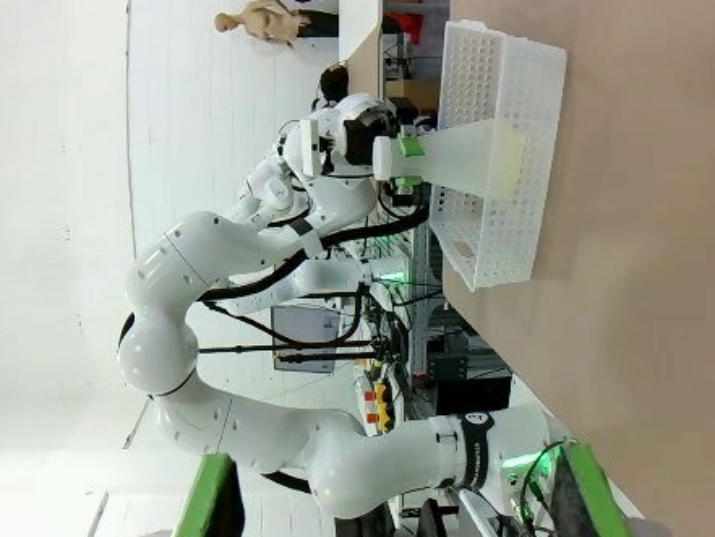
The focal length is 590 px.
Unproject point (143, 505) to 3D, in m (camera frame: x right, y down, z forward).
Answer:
(-1.434, 1.547, 3.508)

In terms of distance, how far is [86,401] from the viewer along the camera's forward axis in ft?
15.49

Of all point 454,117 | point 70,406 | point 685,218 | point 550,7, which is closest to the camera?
point 685,218

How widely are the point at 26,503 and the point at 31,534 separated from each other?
0.32m

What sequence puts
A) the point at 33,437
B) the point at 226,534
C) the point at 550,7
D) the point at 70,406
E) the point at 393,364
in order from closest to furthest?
the point at 226,534
the point at 550,7
the point at 393,364
the point at 33,437
the point at 70,406

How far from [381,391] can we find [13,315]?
369.8cm

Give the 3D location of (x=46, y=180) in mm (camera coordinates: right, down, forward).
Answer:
(-2459, -725, 4190)

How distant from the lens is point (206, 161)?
4.51 meters

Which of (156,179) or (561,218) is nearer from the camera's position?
(561,218)

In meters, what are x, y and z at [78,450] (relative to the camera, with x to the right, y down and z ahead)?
(-2.175, 1.372, 4.061)

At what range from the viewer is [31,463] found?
381.5 centimetres

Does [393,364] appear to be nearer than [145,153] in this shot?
Yes

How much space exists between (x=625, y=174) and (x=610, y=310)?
0.12m

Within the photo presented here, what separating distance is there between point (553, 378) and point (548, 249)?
0.14 m

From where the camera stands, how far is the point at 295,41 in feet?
14.61

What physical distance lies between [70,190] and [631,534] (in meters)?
4.82

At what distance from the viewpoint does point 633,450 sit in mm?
451

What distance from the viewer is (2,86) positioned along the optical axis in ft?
12.87

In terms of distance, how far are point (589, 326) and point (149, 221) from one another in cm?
441.6

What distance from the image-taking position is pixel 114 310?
14.959 feet

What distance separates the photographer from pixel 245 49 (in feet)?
14.32

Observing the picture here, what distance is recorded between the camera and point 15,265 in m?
4.26

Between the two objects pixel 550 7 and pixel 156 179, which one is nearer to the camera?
pixel 550 7
